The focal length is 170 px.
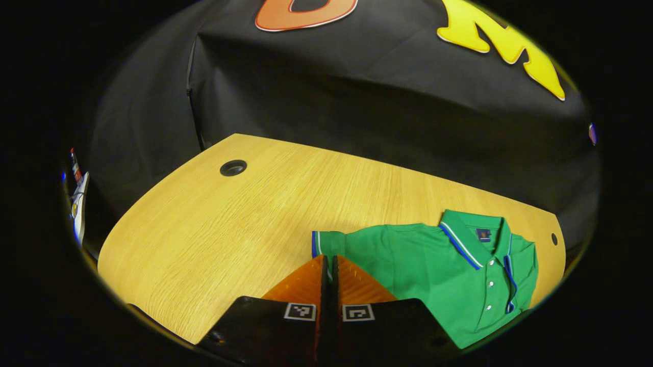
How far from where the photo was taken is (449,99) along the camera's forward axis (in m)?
0.195

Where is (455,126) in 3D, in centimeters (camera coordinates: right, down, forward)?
(25.6, -13.3, 22.6)

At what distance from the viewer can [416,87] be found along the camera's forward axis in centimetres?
20.9

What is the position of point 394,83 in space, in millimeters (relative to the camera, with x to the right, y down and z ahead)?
(123, -206, 219)

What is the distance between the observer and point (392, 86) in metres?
0.225

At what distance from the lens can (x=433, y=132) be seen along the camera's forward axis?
0.844 feet

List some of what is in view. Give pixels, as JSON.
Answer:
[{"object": "sleeve cuff", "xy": [319, 244]}, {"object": "light wooden table", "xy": [214, 229]}]

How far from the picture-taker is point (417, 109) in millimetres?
238

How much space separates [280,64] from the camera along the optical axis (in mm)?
245

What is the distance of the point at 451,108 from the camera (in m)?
0.205

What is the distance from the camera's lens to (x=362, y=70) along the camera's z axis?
8.62 inches
